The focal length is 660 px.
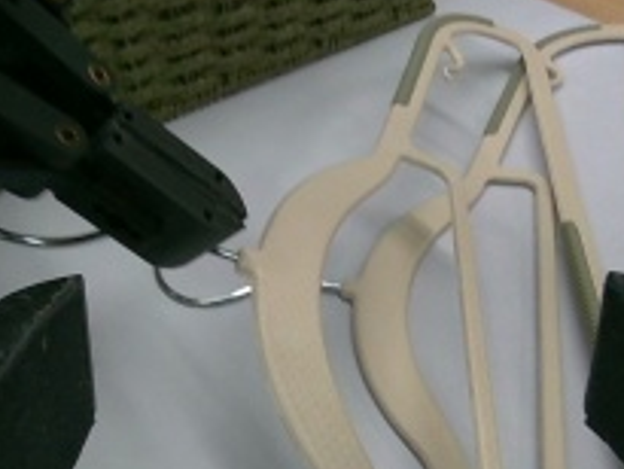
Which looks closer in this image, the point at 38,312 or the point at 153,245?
the point at 38,312

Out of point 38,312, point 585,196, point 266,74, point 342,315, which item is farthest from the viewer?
point 266,74

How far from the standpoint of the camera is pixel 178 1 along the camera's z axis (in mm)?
297

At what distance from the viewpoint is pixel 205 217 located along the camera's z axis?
0.512 feet

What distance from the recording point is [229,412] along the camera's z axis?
211mm

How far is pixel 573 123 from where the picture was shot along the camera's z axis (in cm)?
31.5

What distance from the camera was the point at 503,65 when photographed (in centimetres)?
35.4

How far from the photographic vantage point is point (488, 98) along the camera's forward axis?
333 millimetres

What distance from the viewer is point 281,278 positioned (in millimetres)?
175

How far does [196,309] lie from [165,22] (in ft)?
0.449

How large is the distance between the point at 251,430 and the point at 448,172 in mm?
143

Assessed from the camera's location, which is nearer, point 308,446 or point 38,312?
point 38,312

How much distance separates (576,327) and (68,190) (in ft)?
0.570

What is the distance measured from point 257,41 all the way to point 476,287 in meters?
0.171

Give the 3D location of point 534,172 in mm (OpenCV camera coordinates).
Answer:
(94, -26, 287)

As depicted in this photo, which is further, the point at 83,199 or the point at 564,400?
the point at 564,400

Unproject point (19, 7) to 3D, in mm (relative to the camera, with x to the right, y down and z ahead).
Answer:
(-63, -49, 143)

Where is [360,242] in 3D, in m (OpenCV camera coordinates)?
(0.019, 0.003, 0.265)

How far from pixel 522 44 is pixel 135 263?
22.5 cm

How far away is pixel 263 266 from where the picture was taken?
175 mm

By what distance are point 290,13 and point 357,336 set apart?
0.183 m

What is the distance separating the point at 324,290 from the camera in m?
0.246

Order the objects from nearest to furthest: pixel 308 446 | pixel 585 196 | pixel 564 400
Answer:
pixel 308 446 < pixel 564 400 < pixel 585 196
